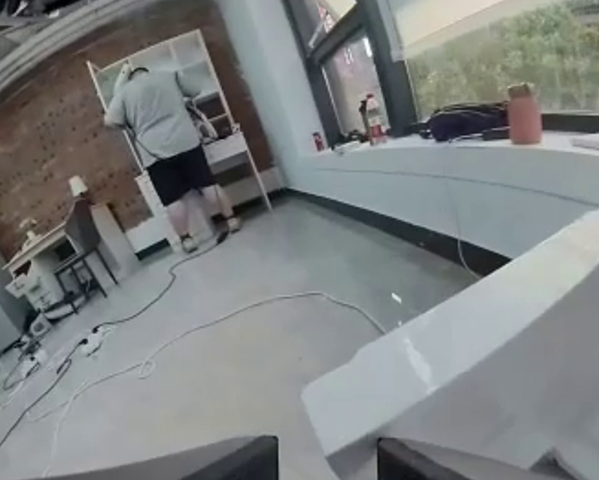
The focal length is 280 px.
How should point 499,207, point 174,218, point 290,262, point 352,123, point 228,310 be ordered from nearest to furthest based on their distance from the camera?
point 499,207
point 228,310
point 290,262
point 352,123
point 174,218

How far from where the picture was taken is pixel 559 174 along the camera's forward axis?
0.428 meters

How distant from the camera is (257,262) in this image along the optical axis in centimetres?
144.5

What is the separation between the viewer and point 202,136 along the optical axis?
7.724 feet

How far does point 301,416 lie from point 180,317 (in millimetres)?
856

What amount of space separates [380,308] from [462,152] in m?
0.491

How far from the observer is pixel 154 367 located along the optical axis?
34.74 inches

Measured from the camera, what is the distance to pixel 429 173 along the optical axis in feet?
2.718

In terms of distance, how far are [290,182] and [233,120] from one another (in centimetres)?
89.6

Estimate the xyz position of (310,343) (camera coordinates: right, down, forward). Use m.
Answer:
(0.028, 0.288, 0.738)

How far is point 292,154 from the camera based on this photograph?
2302 millimetres

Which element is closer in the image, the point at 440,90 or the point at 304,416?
the point at 304,416

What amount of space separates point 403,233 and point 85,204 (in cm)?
251.1

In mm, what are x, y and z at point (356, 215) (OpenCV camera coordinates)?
(306, -140, 1513)

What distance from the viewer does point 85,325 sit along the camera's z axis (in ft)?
5.387

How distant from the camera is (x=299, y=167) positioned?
85.69 inches

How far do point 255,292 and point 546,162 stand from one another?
105.2 centimetres

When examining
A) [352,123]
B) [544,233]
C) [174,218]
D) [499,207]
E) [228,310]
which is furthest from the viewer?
[174,218]

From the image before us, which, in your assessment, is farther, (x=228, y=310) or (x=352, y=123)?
(x=352, y=123)

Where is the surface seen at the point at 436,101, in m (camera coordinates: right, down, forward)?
(0.591, -0.645, 1.148)

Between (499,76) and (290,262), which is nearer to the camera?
(499,76)

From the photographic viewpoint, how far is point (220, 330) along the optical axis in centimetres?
95.9

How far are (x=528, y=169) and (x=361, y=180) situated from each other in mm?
829
